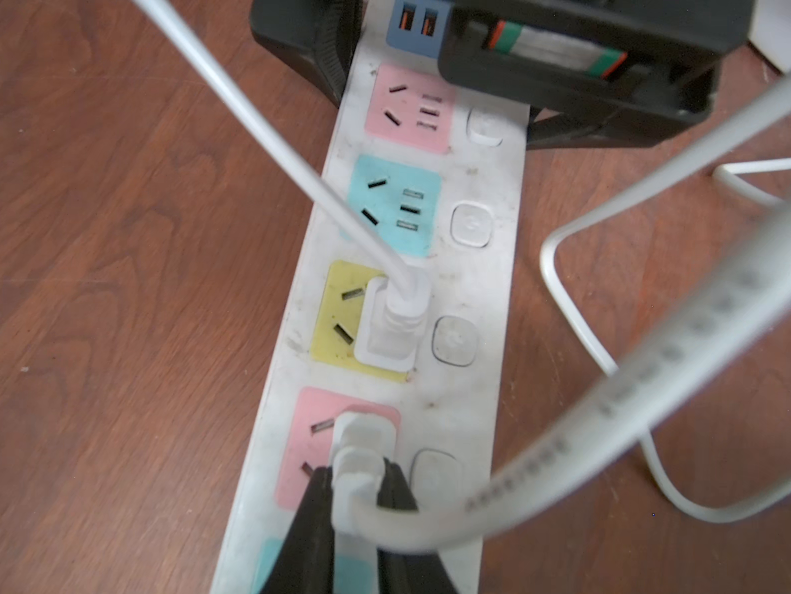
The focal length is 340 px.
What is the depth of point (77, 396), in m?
0.129
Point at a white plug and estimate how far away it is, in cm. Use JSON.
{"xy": [360, 428], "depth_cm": 10.1}
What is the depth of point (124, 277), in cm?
14.1
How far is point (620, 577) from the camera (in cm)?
13.0
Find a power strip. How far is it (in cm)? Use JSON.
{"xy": [443, 401], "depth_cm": 10.9}
